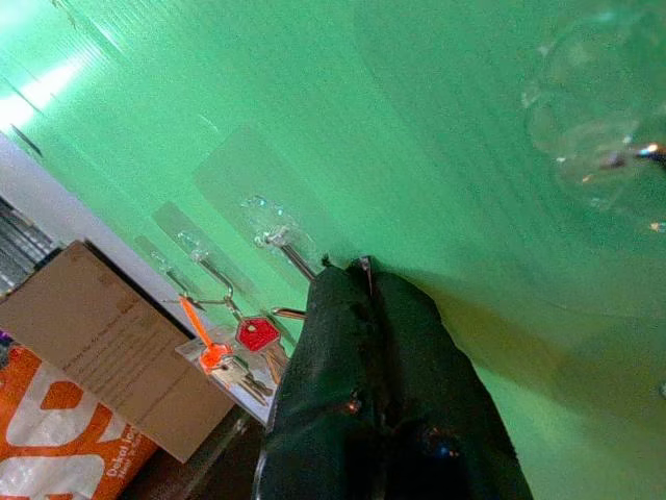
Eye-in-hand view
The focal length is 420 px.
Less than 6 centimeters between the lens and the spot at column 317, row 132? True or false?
False
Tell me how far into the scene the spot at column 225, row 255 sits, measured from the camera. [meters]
0.173 meters
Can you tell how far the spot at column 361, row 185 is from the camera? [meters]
0.084 meters
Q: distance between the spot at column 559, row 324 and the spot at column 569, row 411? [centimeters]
3.1 centimeters
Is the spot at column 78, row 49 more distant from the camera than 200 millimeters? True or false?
False
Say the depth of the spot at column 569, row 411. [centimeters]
9.6 centimeters
